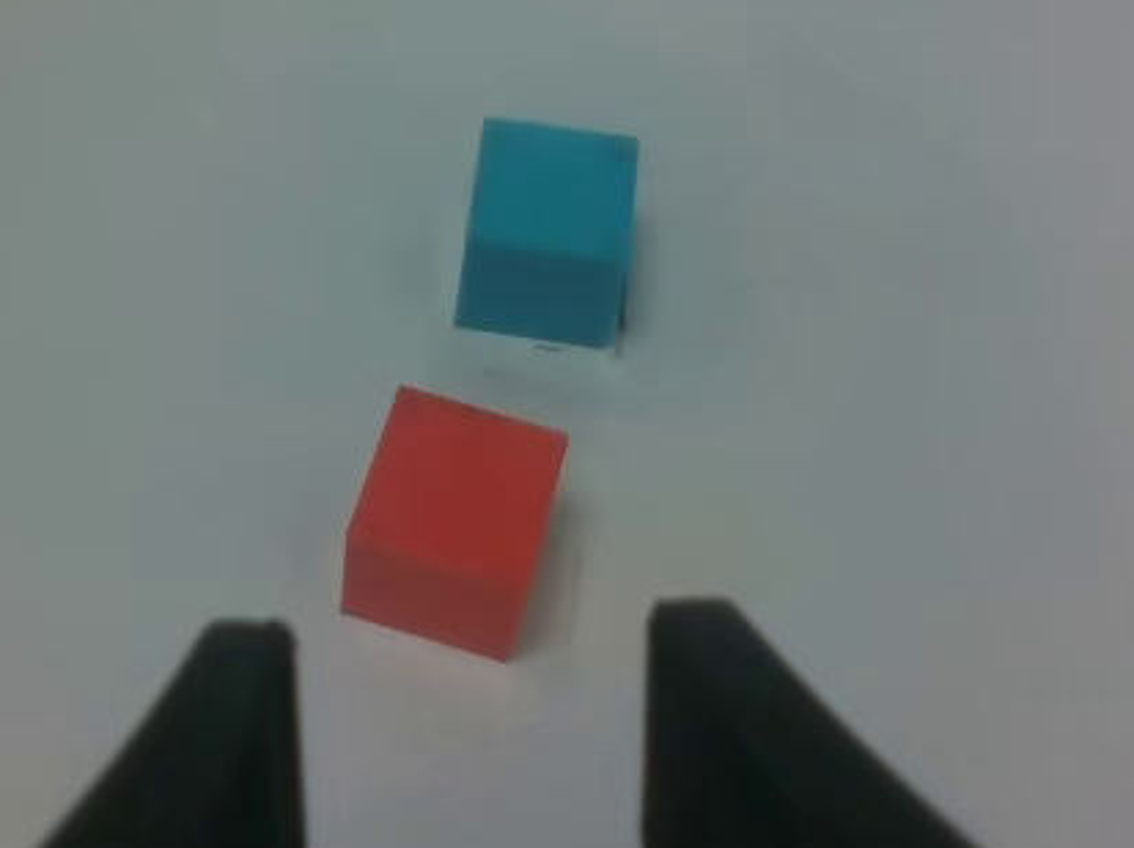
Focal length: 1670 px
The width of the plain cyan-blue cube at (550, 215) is 4.0 centimeters.
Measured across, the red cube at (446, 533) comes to 4.1 centimeters.
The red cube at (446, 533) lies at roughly 36.1 centimeters from the camera.
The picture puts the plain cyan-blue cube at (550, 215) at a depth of 41.3 centimeters.
